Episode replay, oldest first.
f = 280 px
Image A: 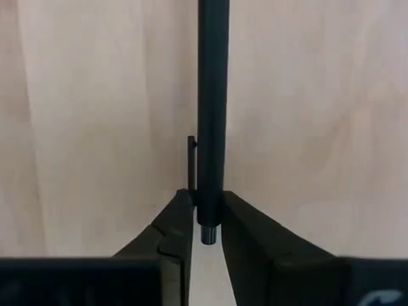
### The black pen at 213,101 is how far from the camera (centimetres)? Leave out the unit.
9.8

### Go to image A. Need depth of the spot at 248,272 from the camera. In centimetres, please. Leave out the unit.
7.2

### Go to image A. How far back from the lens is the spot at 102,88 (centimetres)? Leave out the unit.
11.2

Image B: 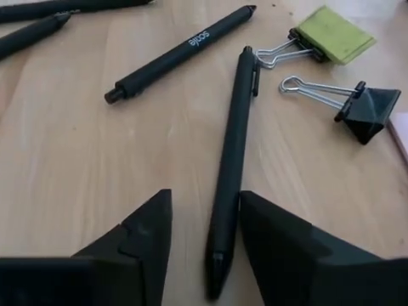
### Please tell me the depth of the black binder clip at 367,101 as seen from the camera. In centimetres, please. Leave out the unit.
13.2

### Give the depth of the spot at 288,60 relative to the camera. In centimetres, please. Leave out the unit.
16.3

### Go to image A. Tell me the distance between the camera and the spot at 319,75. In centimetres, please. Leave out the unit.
13.3

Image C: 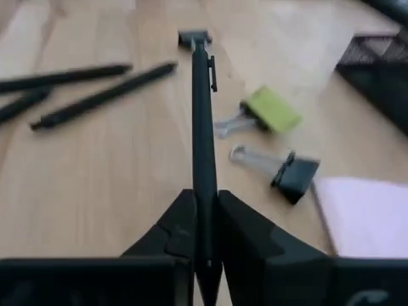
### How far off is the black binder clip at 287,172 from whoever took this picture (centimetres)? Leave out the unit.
18.0

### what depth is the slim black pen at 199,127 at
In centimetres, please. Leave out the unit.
11.0

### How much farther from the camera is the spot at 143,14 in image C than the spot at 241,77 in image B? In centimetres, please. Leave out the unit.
20.8

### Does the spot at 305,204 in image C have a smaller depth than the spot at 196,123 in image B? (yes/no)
no

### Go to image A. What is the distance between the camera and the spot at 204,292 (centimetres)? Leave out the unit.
13.2

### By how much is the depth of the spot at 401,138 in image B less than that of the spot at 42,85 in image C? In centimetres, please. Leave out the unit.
8.3

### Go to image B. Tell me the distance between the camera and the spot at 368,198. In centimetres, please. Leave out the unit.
11.7

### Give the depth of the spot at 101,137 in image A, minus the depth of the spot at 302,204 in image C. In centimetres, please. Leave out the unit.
-6.5

